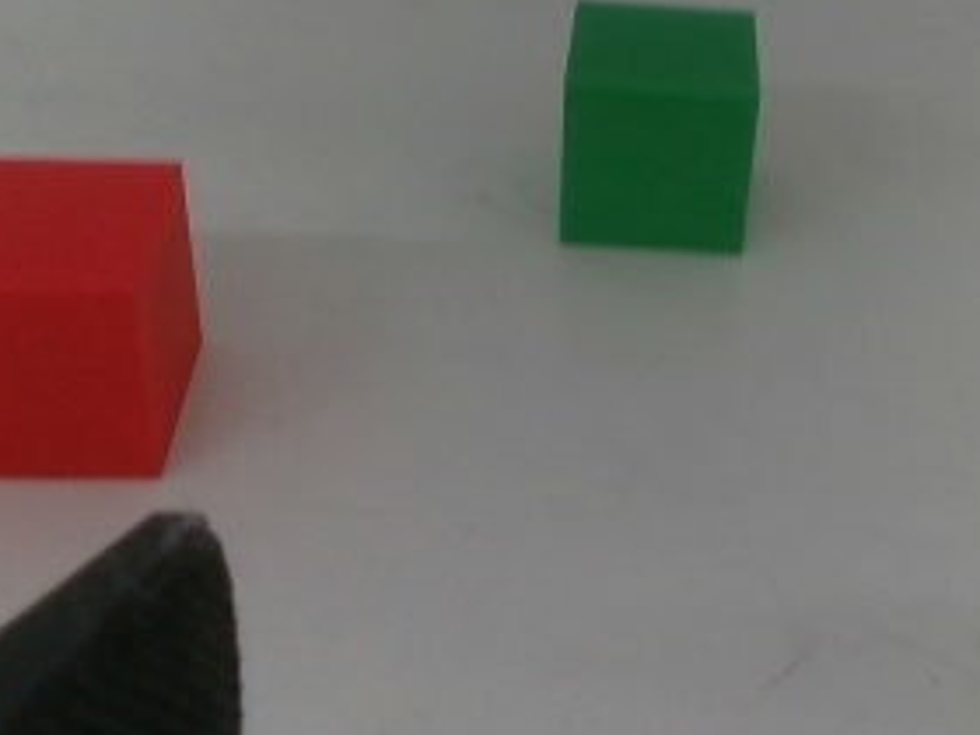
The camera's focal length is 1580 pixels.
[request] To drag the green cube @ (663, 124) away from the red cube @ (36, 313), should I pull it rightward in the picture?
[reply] yes
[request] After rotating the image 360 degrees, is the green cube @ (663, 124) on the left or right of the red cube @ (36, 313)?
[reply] right
